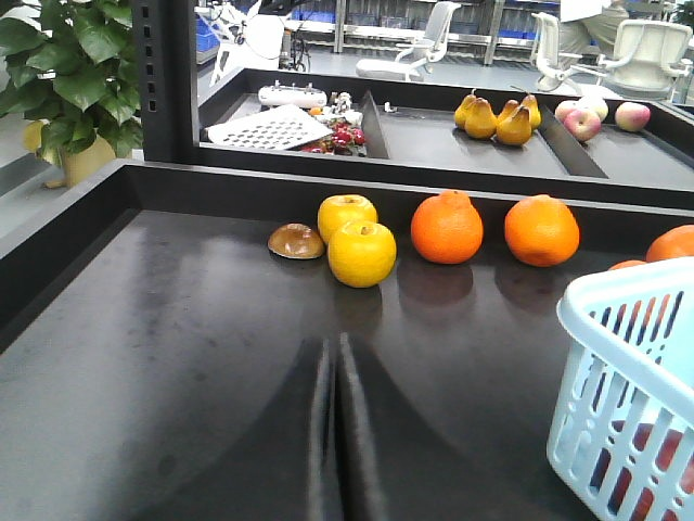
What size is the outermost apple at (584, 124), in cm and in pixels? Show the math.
Actual span ≈ 8.0 cm
Edge pixels: (571, 111), (594, 134)
Span in pixels = √((594 - 571)² + (134 - 111)²) = 33 px
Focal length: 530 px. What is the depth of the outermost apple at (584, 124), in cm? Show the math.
Depth = focal length · actual span / span in pixels = 530 · 8.0 / 33 = 128.5 cm
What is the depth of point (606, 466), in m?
0.370
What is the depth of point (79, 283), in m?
0.607
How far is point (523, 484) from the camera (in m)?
0.418
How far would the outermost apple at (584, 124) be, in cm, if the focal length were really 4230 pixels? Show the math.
Depth = focal length · actual span / span in pixels = 4230 · 8.0 / 33 = 1025.5 cm
